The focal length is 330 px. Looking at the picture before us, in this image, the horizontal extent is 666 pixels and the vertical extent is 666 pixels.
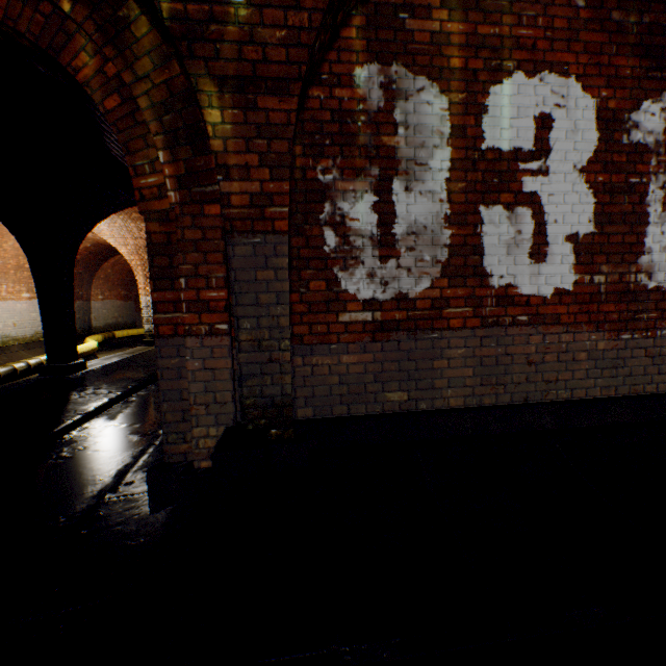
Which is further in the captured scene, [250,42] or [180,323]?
[180,323]

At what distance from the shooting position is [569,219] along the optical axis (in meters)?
3.07

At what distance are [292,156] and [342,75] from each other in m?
0.77

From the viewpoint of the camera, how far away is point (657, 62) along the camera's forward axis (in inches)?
119

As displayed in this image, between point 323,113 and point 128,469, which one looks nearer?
point 323,113

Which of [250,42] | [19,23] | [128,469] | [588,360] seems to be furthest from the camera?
[128,469]

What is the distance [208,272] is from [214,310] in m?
0.31

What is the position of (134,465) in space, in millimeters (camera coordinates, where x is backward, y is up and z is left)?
(-3814, -1520, 2271)

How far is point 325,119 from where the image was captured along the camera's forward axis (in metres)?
2.73

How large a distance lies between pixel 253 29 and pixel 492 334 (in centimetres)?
297

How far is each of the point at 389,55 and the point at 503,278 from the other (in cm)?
211

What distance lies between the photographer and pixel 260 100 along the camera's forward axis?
2.36 metres

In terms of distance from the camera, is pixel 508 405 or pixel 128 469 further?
pixel 128 469

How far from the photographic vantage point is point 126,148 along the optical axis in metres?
2.60

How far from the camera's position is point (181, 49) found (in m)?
2.20

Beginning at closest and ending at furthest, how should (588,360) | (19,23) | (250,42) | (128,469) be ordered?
1. (250,42)
2. (19,23)
3. (588,360)
4. (128,469)

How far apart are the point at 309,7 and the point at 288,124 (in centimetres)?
67

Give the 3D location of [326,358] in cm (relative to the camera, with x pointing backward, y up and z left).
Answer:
(-291, -22, 6)

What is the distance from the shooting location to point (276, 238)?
8.42 ft

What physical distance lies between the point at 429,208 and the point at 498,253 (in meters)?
0.77

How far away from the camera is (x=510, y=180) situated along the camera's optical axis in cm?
297

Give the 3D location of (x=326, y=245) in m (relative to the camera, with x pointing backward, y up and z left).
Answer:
(-2.82, 0.75, 0.06)

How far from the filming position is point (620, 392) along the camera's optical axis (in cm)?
330
